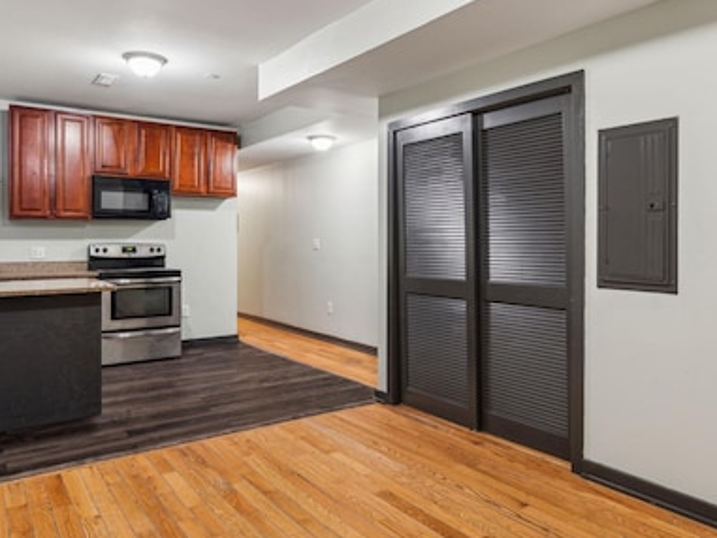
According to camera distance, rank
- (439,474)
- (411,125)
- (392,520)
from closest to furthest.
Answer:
(392,520) → (439,474) → (411,125)

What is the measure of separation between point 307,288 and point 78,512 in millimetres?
4571

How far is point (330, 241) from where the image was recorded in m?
6.54

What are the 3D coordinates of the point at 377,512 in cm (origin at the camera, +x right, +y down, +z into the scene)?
(9, 103, 250)

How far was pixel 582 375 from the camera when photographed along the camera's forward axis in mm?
2825

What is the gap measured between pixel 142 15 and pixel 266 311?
16.7 feet

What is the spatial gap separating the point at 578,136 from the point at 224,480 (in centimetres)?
241

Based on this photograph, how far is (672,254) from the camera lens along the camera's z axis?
241 cm

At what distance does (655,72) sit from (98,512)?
121 inches

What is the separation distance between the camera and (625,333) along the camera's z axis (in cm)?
262

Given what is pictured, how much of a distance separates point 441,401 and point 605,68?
2.23 meters

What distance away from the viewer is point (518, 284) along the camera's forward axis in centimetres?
322

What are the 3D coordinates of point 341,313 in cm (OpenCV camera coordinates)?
(-17, 47, 638)

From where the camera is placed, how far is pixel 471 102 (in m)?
3.38

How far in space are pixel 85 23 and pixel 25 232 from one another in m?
2.75

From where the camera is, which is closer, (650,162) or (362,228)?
(650,162)

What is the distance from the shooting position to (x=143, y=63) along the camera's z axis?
13.0 ft

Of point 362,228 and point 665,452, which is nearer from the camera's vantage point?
point 665,452

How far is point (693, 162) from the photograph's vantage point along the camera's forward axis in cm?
232

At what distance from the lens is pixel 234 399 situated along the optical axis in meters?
4.26

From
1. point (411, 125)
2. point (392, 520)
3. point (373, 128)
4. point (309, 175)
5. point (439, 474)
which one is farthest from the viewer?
point (309, 175)

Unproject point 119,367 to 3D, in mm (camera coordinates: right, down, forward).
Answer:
(-2173, 892, 5435)

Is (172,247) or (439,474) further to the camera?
(172,247)
